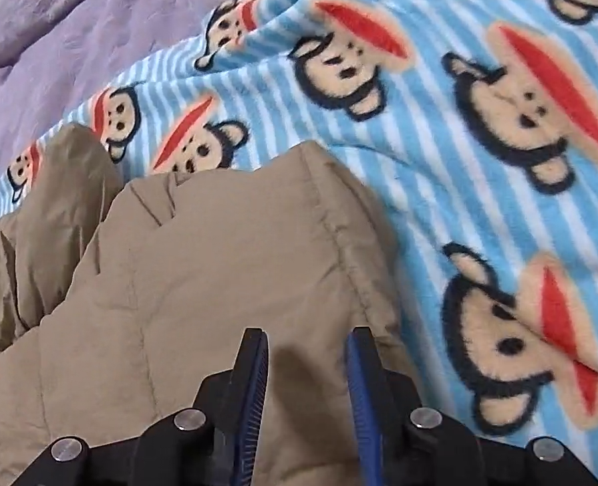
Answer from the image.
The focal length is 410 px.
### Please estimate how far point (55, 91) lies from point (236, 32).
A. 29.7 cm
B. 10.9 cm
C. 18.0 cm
A

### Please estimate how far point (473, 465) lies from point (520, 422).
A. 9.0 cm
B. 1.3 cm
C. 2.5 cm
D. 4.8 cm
A

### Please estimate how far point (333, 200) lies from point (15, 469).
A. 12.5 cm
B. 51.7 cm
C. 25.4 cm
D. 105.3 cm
C

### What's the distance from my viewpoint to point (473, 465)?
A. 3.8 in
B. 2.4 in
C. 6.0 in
B

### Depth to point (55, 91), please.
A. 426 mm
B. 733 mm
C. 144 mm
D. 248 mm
A

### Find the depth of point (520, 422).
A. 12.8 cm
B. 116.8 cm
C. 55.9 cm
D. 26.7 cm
A

